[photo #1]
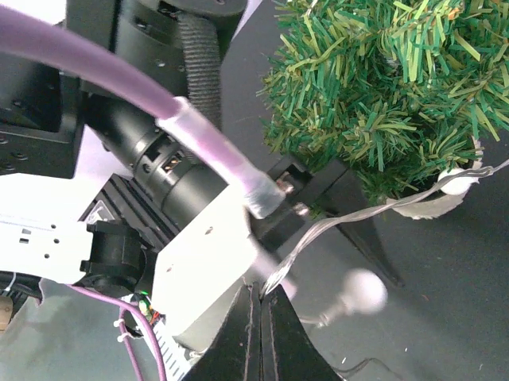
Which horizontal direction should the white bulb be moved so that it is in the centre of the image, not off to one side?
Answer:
left
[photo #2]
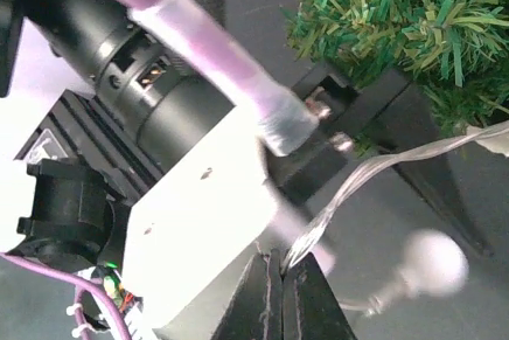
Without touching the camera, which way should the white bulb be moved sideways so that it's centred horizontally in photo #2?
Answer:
left
